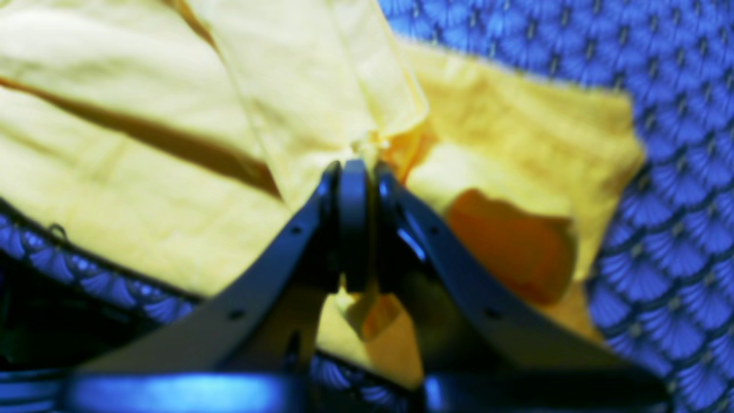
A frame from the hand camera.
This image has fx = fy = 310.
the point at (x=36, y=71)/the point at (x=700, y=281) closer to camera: The point at (x=700, y=281).
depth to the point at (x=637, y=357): 15 centimeters.
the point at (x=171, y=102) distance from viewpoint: 18 centimeters.
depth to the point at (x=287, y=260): 7 centimeters.
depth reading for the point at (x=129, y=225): 17 centimeters.
